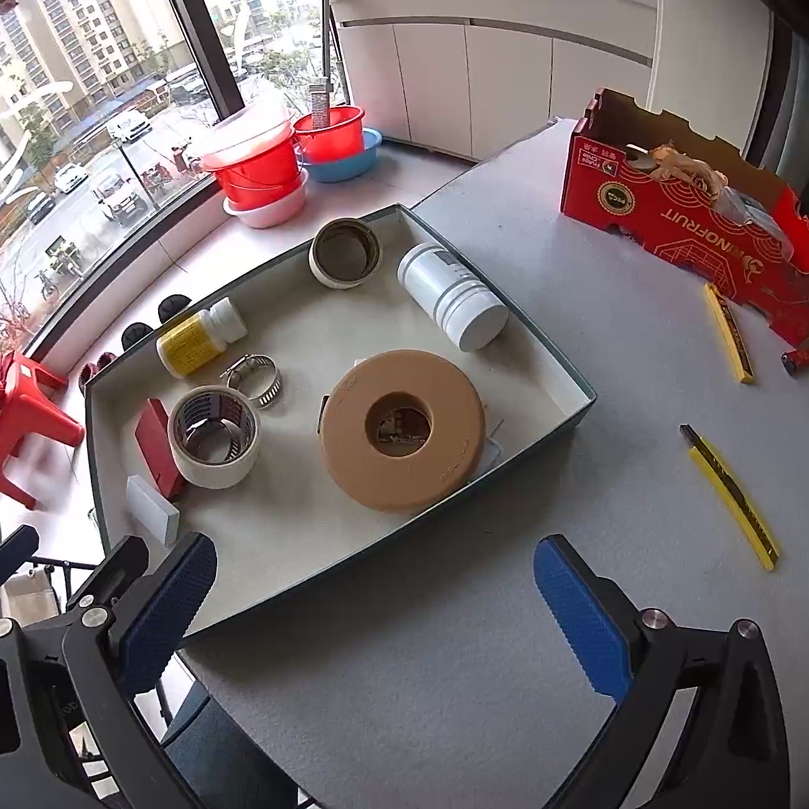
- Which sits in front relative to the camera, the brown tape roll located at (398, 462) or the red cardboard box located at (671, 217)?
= brown tape roll
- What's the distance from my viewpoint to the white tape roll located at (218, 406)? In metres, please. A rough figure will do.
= 0.22
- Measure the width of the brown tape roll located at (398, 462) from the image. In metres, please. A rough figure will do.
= 0.08
